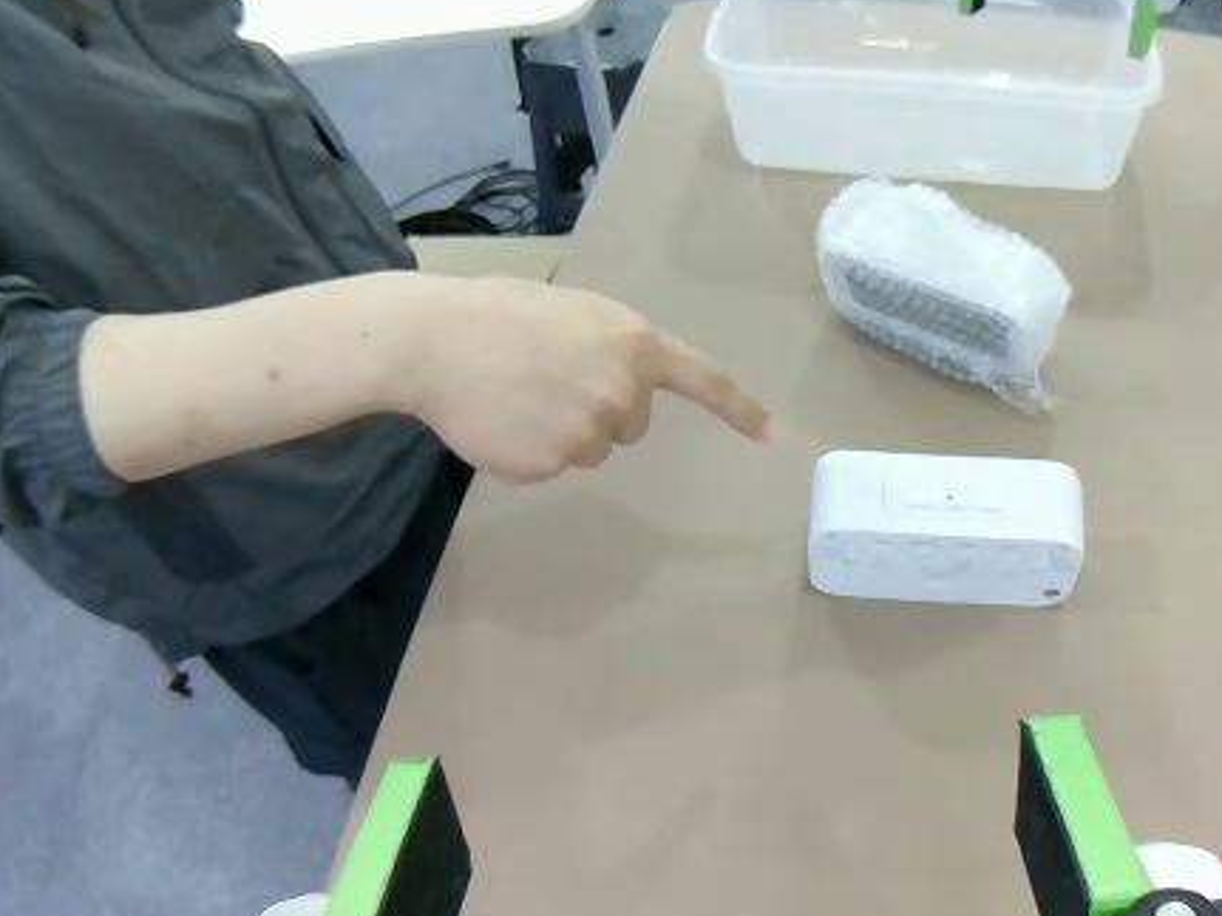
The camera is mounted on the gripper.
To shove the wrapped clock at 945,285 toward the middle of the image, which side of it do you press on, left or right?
right
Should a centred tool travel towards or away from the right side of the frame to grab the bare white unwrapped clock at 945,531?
towards
